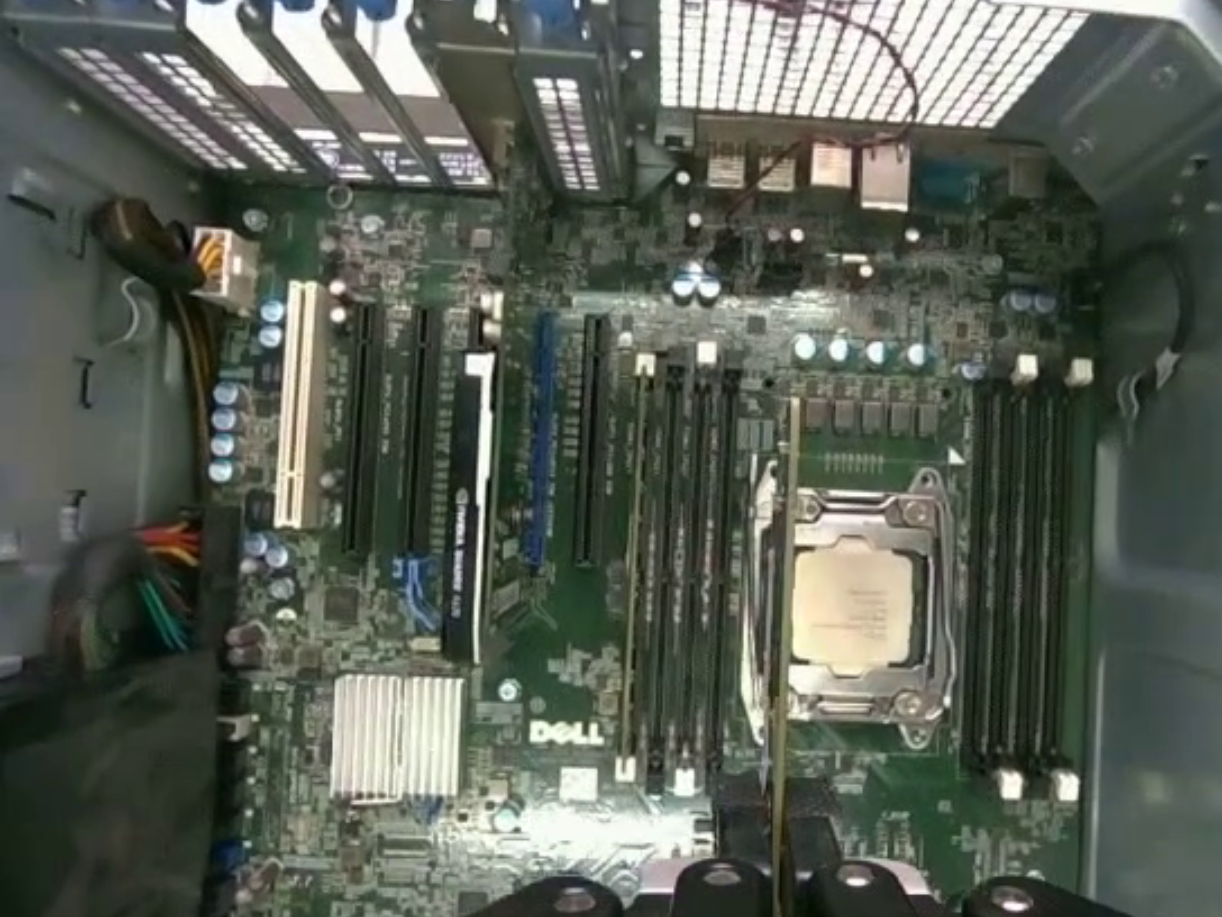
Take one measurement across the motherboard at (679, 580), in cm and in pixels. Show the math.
Physical span ≈ 30.8 cm
Edge pixels: (241, 589), (1085, 573)
Span in the image = √((1085 - 241)² + (589 - 573)²) = 844 px
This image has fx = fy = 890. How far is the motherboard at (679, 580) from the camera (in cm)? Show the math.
Distance = focal length · physical span / span in the image = 890 · 30.8 / 844 = 32.5 cm
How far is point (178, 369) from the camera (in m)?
0.305
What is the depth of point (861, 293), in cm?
33.0
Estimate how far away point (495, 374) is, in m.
0.256
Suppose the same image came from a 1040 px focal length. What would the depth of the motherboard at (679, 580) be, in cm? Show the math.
Distance = focal length · physical span / span in the image = 1040 · 30.8 / 844 = 38.0 cm
